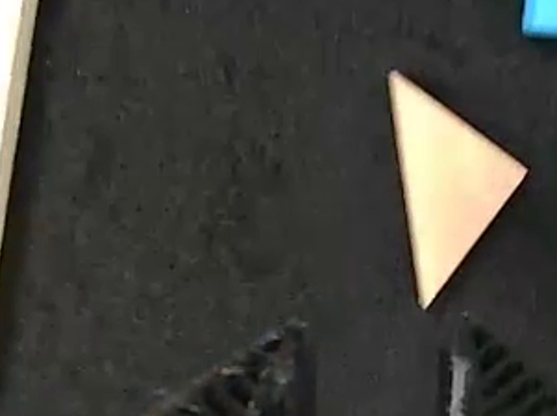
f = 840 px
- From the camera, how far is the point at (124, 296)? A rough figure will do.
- Its depth is about 18 cm.
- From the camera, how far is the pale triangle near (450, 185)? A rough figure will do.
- Its depth is about 17 cm.
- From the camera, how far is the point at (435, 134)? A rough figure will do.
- Its depth is about 17 cm.
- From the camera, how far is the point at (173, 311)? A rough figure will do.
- Its depth is about 18 cm.
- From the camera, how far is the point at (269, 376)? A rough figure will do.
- Its depth is about 12 cm.
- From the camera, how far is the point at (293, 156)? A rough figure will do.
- Its depth is about 18 cm.
